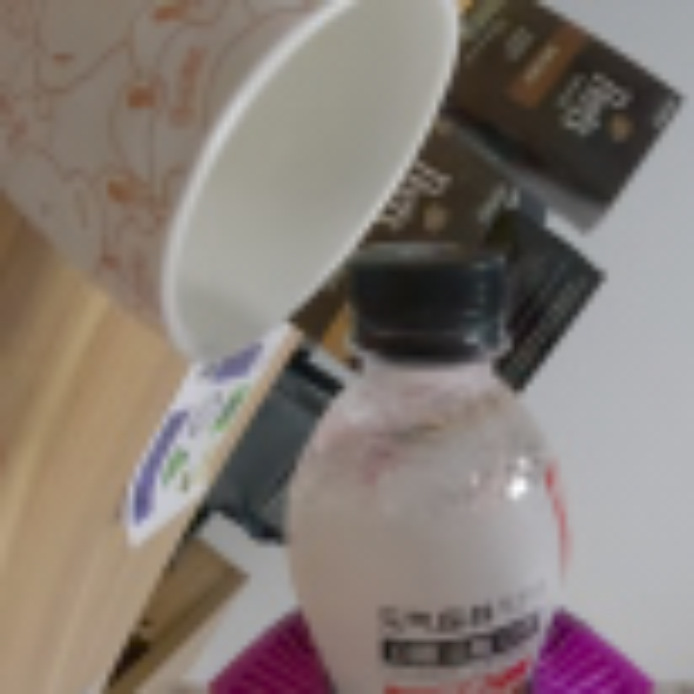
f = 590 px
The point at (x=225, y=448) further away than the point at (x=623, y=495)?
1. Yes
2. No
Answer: 2
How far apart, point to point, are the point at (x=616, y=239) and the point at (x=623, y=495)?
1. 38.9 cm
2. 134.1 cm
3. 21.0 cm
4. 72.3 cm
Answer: 4
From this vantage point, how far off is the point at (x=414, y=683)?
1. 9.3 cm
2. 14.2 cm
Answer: 1
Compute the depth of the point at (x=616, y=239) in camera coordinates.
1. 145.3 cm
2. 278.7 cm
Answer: 1
